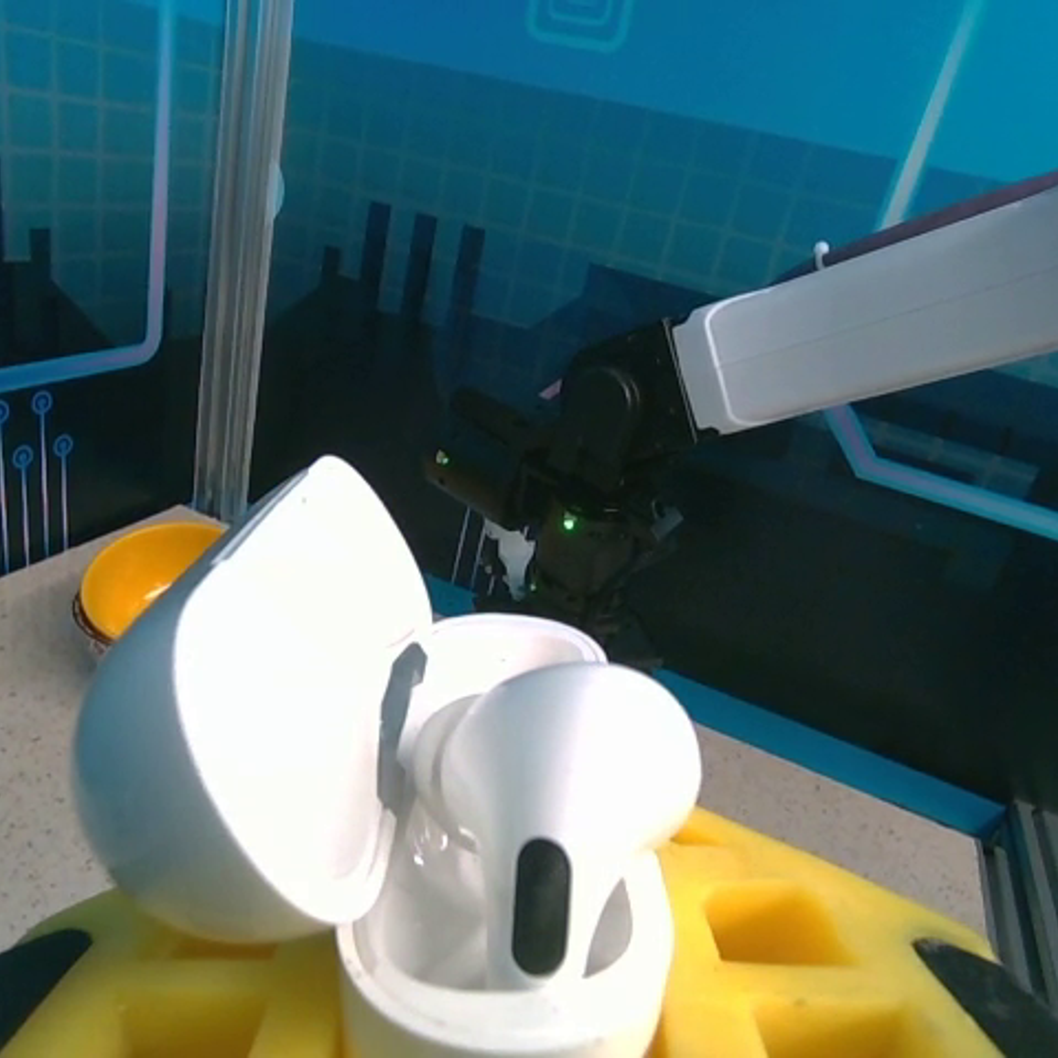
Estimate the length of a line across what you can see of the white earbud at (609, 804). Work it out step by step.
Real span ≈ 1.6 cm
Edge pixels: (480, 852), (699, 771)
Span in pixels = √((699 - 480)² + (852 - 771)²) = 233 px
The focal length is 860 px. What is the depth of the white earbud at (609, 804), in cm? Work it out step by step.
Distance = focal length · real span / span in pixels = 860 · 1.6 / 233 = 5.9 cm
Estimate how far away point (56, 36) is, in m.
0.550
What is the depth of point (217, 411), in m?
0.795
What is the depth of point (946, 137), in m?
0.530
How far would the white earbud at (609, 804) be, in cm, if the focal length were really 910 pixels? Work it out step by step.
Distance = focal length · real span / span in pixels = 910 · 1.6 / 233 = 6.2 cm
